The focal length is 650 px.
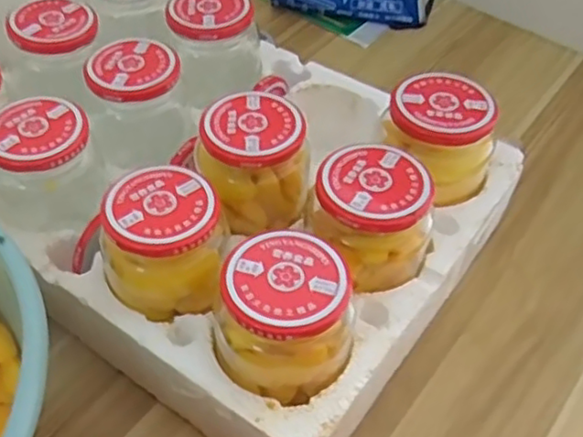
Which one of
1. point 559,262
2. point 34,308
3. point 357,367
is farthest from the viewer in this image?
point 559,262

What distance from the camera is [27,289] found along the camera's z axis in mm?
357

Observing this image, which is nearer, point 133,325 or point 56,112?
point 133,325

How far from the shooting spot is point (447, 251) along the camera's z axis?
45.6 cm

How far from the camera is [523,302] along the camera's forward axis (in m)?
0.524

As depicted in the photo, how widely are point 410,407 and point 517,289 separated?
14.2 cm

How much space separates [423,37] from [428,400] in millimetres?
449

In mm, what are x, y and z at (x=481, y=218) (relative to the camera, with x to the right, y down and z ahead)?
(134, 1, 477)

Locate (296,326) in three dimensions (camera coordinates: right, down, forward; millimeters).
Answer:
(2, 57, 340)

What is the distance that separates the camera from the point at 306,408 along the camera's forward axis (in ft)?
1.206

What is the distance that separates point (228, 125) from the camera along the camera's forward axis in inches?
17.41

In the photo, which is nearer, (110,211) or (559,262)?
(110,211)

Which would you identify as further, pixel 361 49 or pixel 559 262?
pixel 361 49

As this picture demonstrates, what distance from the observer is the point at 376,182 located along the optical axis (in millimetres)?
411

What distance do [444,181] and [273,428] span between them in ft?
0.766

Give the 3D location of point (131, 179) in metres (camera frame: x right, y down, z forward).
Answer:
(-0.101, -0.025, 0.403)

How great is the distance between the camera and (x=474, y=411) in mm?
459

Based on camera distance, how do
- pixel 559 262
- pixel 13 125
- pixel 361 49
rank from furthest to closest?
pixel 361 49, pixel 559 262, pixel 13 125

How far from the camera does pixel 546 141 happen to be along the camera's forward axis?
638mm

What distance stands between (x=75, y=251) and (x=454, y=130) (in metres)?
0.269

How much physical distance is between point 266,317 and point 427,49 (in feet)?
1.635

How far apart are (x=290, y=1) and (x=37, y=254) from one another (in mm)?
456

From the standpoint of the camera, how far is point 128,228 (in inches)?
14.81
